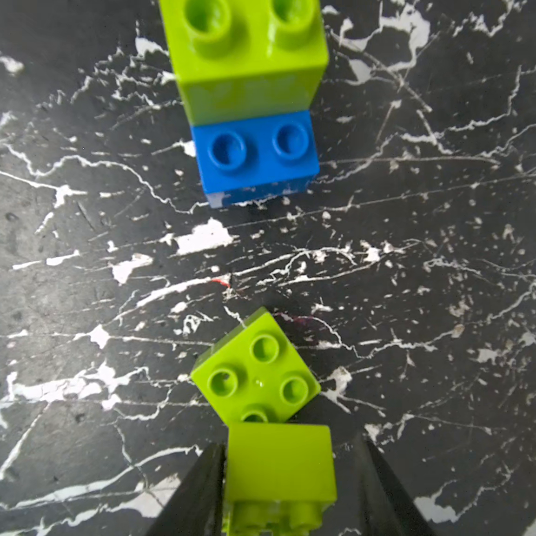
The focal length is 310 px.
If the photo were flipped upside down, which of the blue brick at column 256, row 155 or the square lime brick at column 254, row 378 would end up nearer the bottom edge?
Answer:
the blue brick
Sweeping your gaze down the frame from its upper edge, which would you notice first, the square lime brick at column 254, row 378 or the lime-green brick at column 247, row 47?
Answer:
the lime-green brick
